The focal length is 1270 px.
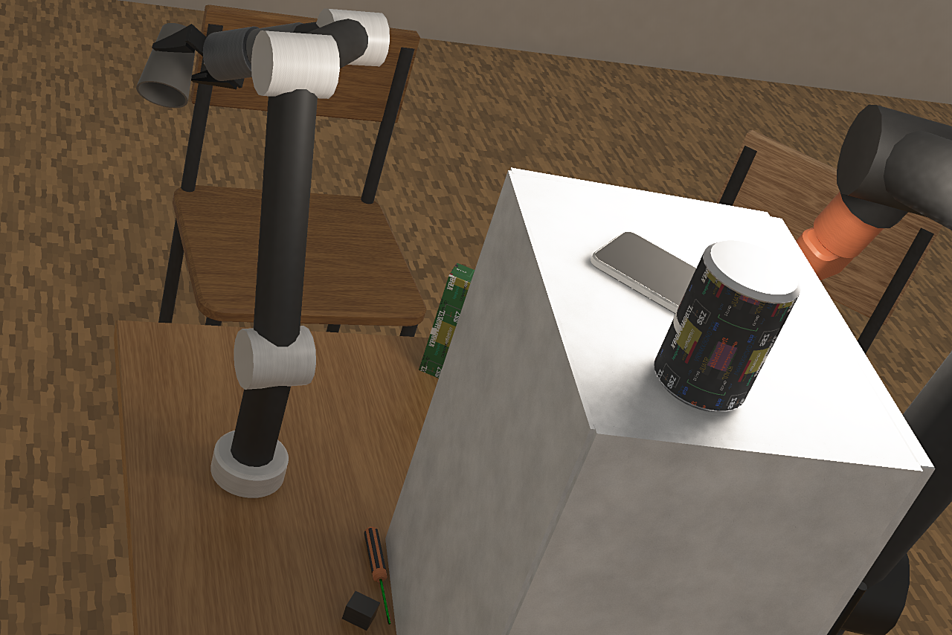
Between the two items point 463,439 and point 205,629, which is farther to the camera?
point 205,629

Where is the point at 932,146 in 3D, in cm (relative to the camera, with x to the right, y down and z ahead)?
(47.1, -17.7, 130.9)

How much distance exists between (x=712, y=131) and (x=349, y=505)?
3503mm

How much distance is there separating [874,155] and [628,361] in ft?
1.885

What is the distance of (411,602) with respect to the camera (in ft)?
4.216

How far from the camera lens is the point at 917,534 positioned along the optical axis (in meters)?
1.201

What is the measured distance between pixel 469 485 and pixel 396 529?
27.1cm

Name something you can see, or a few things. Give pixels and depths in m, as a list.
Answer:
- cup (167, 73): 1.606 m
- block (361, 610): 1.312 m

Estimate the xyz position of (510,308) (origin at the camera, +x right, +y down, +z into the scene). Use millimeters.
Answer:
(30, -7, 1098)

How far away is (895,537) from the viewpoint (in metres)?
1.197

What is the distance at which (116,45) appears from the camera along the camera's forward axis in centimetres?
394.1

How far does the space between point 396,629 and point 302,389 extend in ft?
1.263

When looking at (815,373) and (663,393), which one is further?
(815,373)

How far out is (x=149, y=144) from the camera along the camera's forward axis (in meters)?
3.528

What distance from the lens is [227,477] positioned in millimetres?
1409

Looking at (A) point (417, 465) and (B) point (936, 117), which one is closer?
(A) point (417, 465)

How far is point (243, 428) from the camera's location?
54.77 inches

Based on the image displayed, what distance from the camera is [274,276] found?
130.7cm
